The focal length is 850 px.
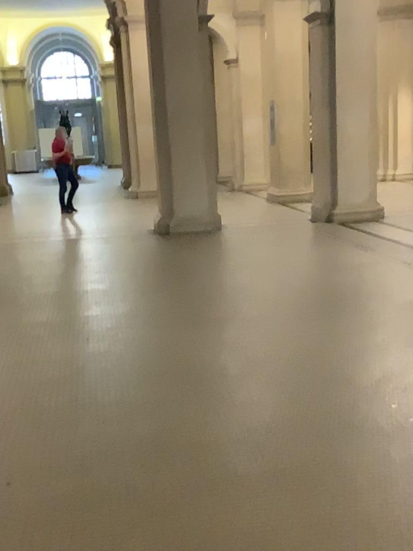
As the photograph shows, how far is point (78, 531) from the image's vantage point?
11.0 feet

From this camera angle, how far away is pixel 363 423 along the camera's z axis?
14.3ft

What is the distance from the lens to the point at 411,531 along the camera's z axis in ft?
10.5

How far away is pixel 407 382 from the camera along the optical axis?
4933 millimetres

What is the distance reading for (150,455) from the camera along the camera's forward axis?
4.12 m

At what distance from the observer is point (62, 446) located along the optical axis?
14.0ft

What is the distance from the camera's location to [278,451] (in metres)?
4.08
